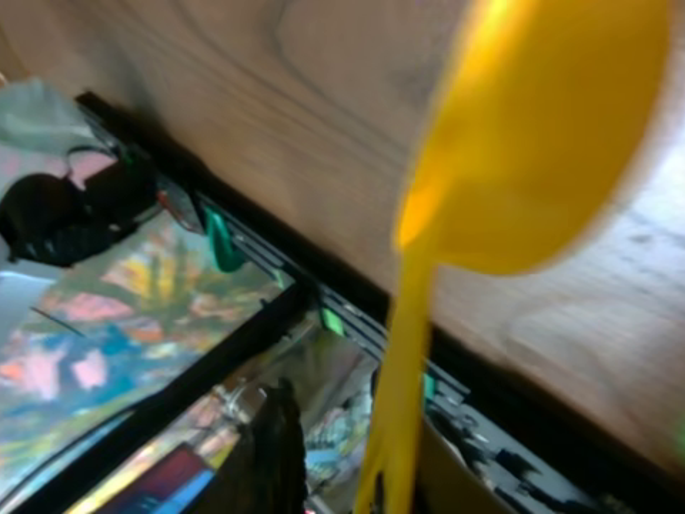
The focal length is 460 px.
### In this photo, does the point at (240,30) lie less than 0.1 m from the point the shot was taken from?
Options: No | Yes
No

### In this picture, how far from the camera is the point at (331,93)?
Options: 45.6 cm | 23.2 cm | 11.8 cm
23.2 cm

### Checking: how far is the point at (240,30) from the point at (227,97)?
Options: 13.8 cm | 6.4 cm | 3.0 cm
6.4 cm

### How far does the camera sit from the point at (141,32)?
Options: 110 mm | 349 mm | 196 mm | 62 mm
349 mm

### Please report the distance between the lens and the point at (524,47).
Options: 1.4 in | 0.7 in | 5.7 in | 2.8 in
5.7 in

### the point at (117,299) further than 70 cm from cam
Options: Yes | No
Yes

